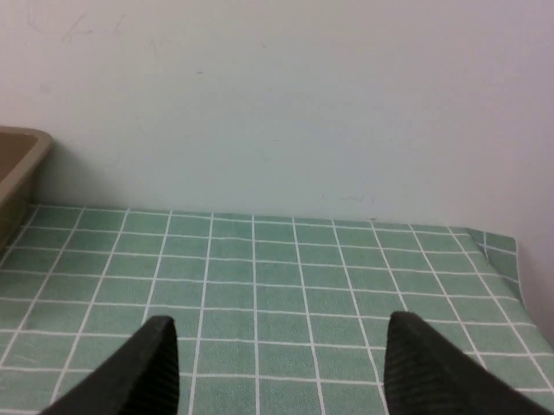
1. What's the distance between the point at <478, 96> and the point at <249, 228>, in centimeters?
28.0 centimeters
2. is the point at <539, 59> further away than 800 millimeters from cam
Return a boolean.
false
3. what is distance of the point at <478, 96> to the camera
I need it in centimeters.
55.6 centimeters
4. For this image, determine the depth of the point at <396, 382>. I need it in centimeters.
11.0 centimeters
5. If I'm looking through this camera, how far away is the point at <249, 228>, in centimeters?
58.5 centimeters
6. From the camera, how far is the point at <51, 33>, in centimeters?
50.6 centimeters
